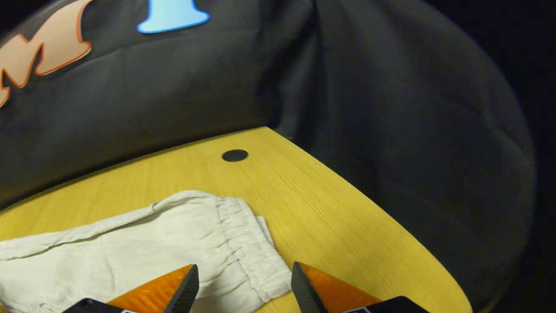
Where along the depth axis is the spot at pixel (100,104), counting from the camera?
~28.1 cm.

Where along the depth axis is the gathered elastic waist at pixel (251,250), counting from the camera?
~17.5 cm.

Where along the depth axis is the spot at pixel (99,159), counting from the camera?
~33.1 cm.

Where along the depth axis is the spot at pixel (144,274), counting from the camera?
~12.7 cm.

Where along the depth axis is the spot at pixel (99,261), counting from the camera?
~12.2 cm.

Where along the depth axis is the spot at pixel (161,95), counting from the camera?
~35.8 cm.

